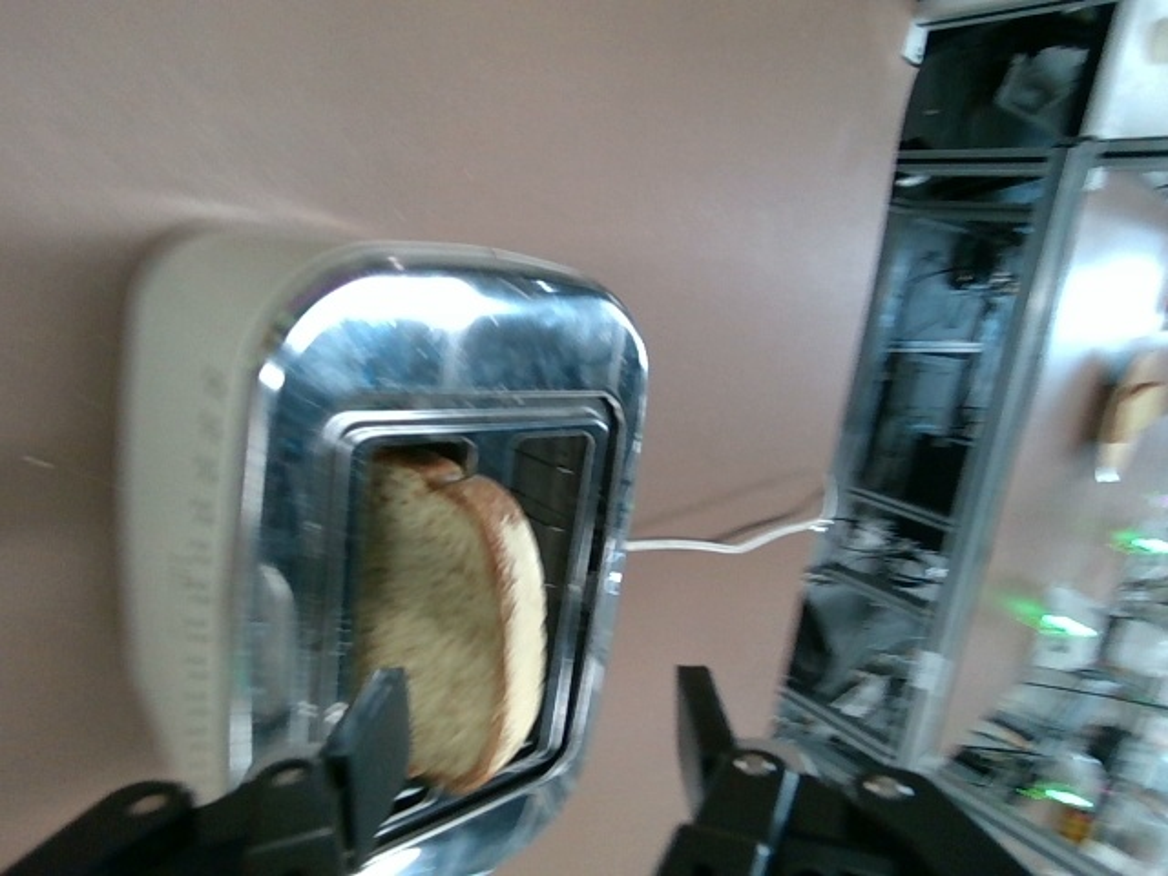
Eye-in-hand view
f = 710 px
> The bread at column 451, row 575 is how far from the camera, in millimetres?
Close to 212 mm.
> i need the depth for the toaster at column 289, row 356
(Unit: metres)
Depth: 0.18 m.
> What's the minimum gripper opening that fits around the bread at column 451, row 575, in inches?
Close to 2 in.
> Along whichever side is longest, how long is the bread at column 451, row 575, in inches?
Around 4 in long.
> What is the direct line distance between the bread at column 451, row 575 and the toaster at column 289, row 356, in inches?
The distance is about 3 in.
